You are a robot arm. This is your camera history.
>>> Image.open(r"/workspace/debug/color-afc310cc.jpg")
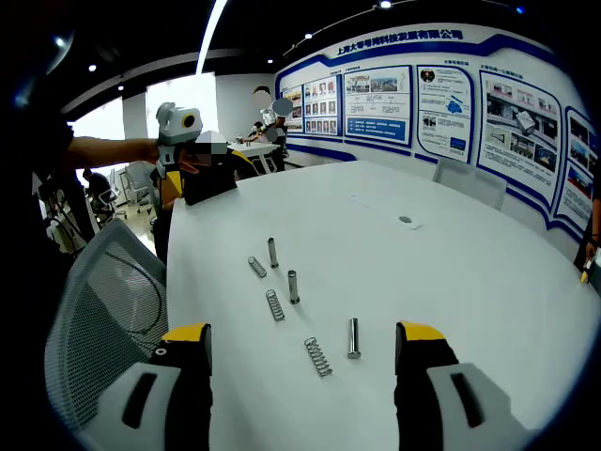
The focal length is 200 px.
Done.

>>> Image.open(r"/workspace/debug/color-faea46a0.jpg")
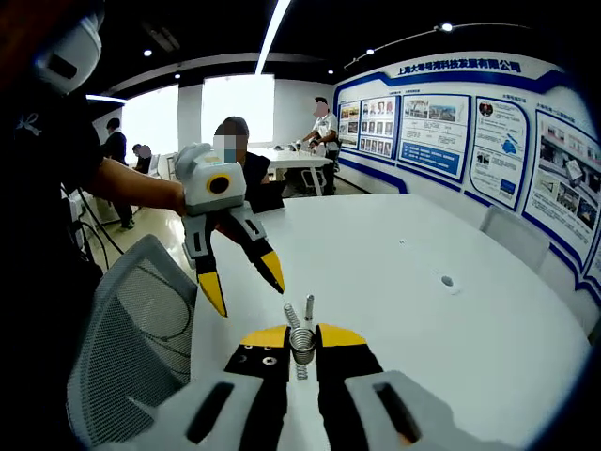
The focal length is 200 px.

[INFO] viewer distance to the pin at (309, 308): 12.8in
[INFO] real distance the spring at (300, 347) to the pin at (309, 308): 9.1in
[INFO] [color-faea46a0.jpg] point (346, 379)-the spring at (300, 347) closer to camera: Point (346, 379)
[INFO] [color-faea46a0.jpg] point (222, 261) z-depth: 18.9in
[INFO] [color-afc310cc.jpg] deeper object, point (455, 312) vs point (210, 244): Point (210, 244)
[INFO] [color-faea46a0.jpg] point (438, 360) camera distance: 9.2in
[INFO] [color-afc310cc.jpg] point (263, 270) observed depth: 13.6in
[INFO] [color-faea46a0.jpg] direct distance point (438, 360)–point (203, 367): 15.5in
